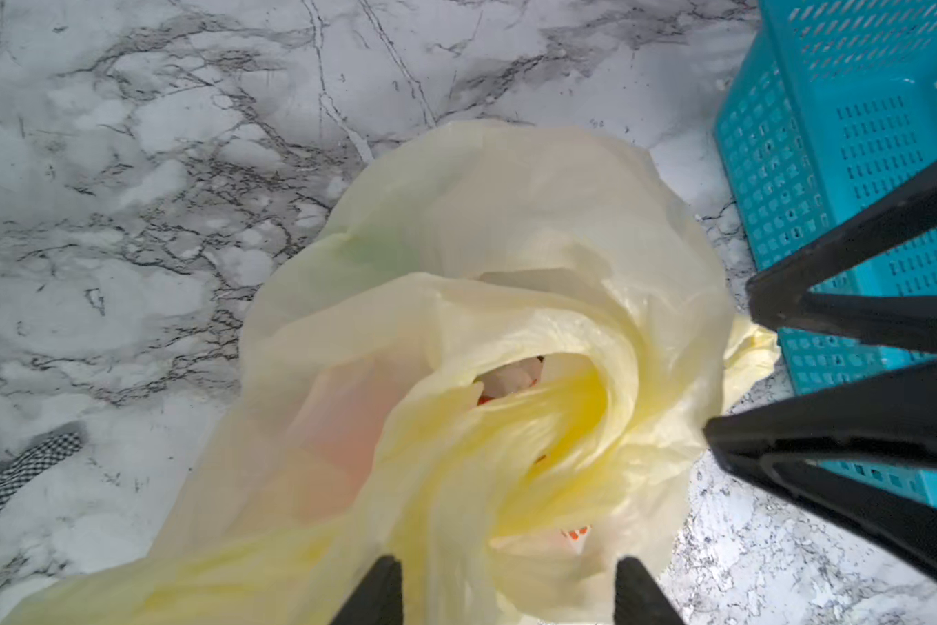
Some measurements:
lateral correction for the blue basket @ (923, 21): Right.
TCP to the blue basket @ (923, 21) along tool axis: 12 inches.
